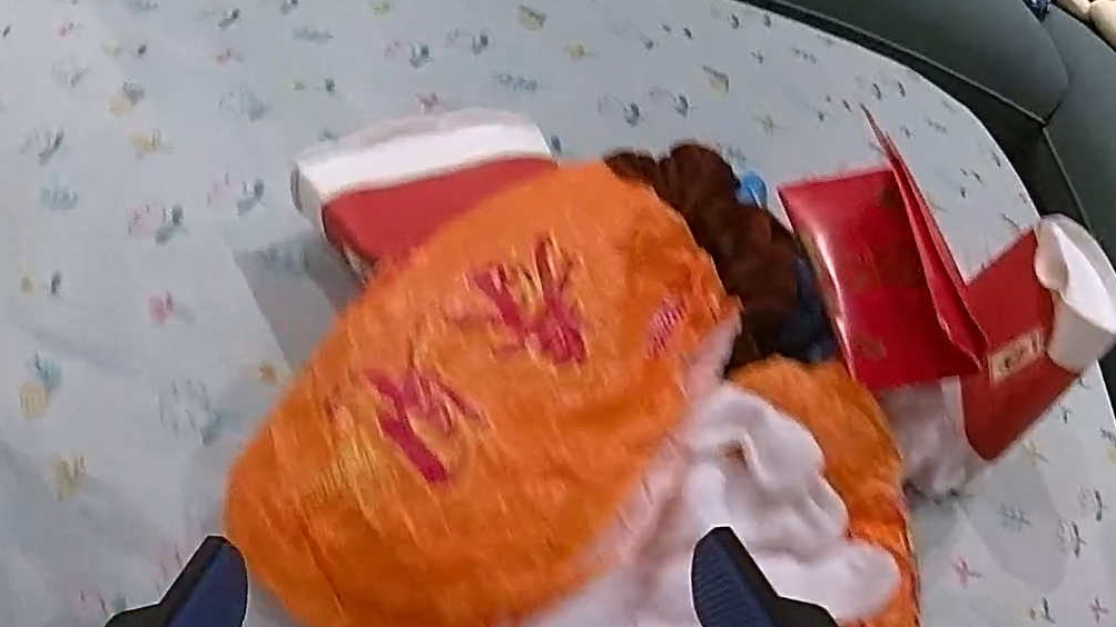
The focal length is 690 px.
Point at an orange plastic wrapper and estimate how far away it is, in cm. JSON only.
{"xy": [452, 465], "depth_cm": 14.1}
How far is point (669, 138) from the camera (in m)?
0.274
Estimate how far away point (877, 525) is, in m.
0.168
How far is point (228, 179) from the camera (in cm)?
23.2
